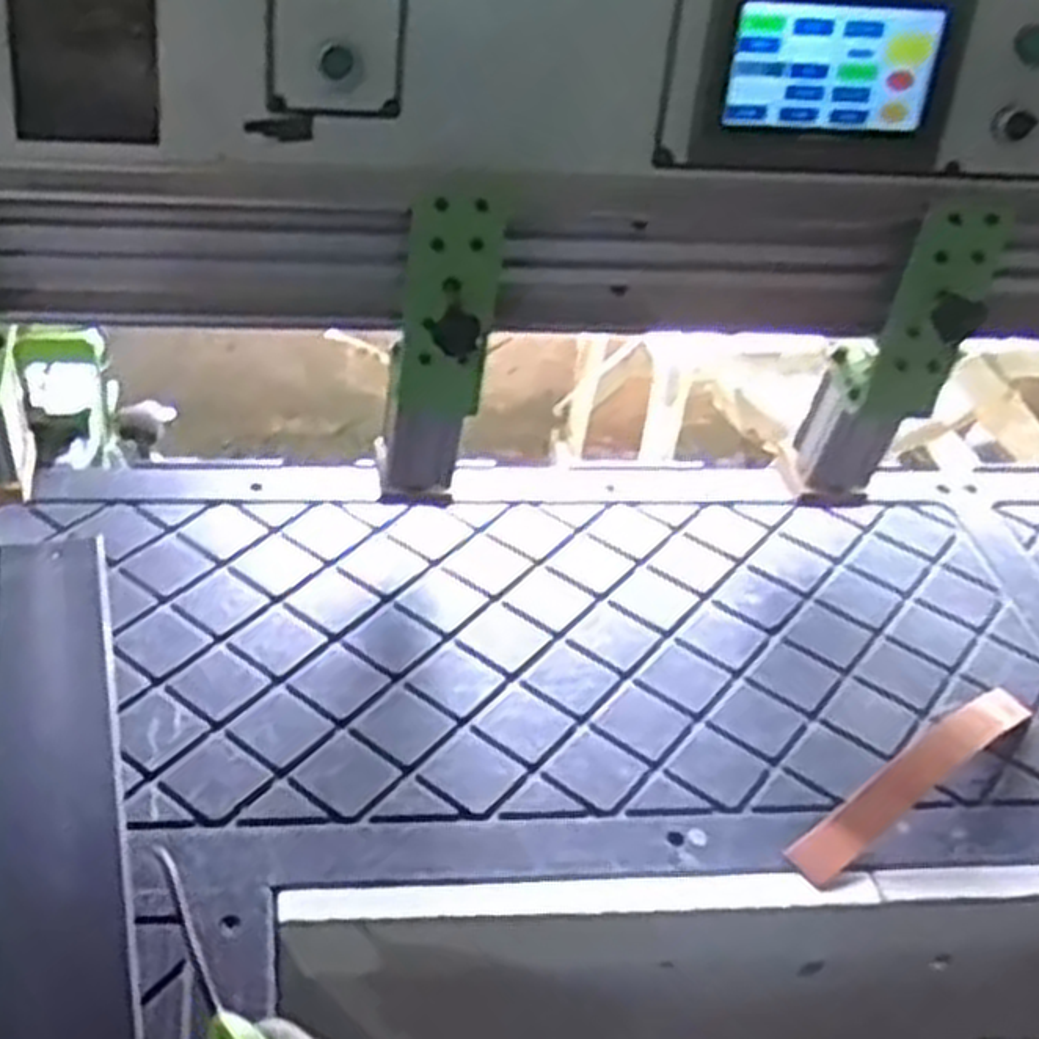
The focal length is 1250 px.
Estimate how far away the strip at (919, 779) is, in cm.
100.2
